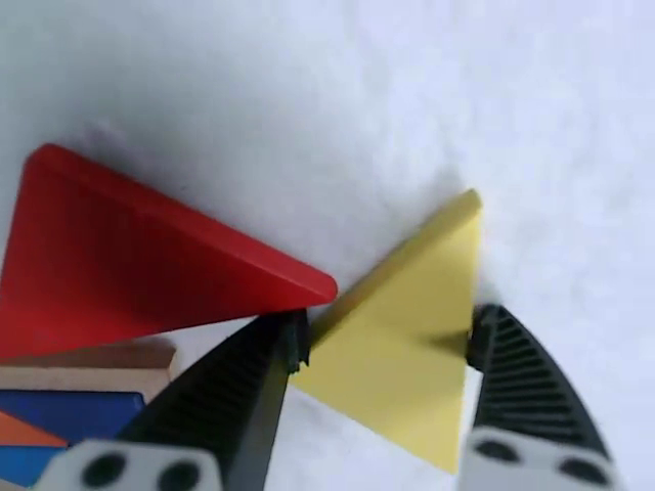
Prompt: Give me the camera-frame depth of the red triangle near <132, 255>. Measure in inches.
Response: Maybe 3.9 in.

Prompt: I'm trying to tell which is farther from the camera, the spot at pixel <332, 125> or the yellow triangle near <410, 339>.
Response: Probably the yellow triangle near <410, 339>.

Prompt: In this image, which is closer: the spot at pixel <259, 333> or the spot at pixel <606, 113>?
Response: The spot at pixel <606, 113> is closer.

